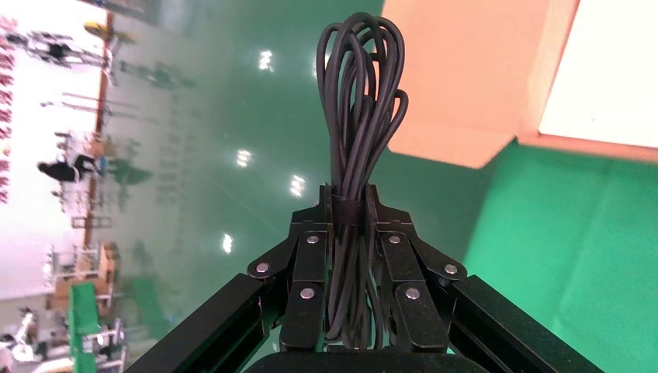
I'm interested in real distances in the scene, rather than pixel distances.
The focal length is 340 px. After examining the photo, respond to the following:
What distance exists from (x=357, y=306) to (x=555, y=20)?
37.3 cm

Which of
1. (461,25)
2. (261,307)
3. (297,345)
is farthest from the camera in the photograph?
(461,25)

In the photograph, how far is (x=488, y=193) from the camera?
0.415 m

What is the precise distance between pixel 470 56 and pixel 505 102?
0.071 m

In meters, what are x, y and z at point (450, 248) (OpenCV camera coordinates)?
(0.160, 0.077, 0.448)

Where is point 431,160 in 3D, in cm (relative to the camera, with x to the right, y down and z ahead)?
(14.2, -4.2, 47.2)

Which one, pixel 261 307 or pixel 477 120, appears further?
pixel 477 120

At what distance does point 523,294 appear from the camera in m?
0.386

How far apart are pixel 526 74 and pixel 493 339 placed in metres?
0.368

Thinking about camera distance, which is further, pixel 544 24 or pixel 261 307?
pixel 544 24

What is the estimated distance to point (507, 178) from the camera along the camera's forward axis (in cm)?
40.1

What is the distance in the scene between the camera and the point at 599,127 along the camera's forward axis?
33.9cm

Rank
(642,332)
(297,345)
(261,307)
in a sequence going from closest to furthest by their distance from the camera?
(297,345)
(261,307)
(642,332)

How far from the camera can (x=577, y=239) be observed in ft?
1.152

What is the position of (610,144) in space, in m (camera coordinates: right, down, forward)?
(0.278, -0.045, 0.332)

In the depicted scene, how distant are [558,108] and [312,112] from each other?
42.4 cm

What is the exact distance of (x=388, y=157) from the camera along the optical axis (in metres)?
0.529

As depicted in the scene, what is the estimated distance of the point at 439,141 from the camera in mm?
429

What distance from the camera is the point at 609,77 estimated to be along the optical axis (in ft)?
1.093

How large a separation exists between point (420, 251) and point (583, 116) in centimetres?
34.3

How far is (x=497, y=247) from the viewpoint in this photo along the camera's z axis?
406 mm

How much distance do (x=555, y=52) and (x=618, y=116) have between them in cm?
9.0

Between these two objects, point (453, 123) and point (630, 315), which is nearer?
point (630, 315)
